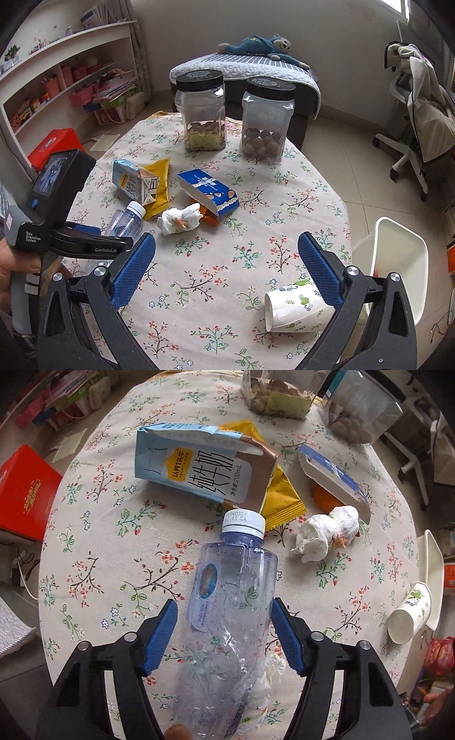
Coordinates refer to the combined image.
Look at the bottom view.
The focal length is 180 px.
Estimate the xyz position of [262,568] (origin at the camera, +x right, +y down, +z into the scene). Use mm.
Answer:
(22, 6, 102)

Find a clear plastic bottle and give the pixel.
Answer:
(228, 612)

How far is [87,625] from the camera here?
0.129m

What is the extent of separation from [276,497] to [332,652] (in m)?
0.125

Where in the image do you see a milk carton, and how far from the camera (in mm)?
(202, 464), 118 mm

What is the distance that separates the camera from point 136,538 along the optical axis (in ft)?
0.478

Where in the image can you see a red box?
[23,489]

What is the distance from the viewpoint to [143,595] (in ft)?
0.456

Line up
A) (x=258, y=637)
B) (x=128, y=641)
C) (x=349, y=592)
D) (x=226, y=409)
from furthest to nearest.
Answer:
1. (x=226, y=409)
2. (x=349, y=592)
3. (x=258, y=637)
4. (x=128, y=641)

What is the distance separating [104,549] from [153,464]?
9.2cm

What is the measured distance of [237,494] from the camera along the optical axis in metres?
0.121

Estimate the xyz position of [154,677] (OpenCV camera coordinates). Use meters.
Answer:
(-0.065, 0.112, 0.128)

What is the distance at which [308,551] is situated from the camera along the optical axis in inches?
5.08

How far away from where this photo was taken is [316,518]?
4.97 inches

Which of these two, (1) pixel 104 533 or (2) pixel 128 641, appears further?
(1) pixel 104 533

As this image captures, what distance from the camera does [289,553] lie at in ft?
0.502

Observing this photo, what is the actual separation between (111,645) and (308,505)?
19.8 centimetres

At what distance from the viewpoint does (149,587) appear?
140mm

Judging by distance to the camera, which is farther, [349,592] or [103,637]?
[349,592]

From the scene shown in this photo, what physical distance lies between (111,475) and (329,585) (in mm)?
263
